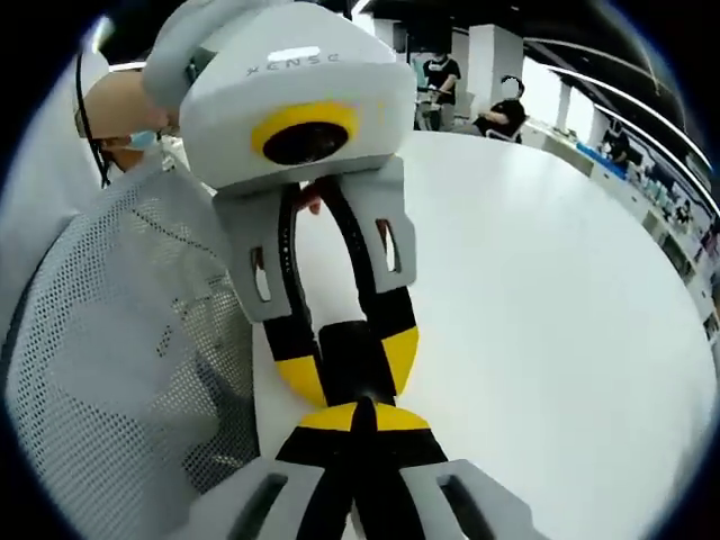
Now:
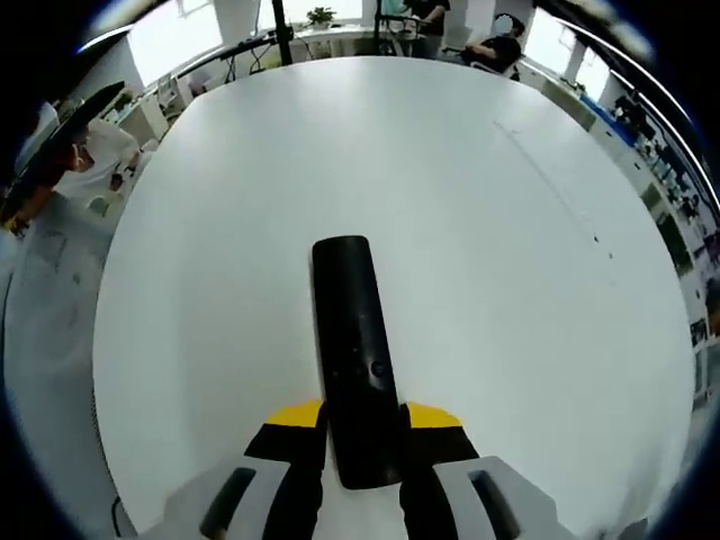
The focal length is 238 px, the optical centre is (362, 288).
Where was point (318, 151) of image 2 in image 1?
[493, 217]
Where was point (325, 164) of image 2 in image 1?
[506, 229]
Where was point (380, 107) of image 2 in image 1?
[498, 186]
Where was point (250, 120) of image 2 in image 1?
hidden
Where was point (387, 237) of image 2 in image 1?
[565, 278]
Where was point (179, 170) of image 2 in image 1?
hidden
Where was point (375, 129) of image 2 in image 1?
[512, 205]
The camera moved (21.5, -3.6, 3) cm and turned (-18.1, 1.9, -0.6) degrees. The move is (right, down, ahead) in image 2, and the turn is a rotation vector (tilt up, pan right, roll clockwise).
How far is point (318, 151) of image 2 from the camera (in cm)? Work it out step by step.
In image 1: (493, 217)
Lens distortion: too large to triangulate
Estimated depth: about 21.0 cm
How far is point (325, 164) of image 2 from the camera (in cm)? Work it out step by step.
In image 1: (506, 229)
Lens distortion: too large to triangulate
Estimated depth: about 20.1 cm
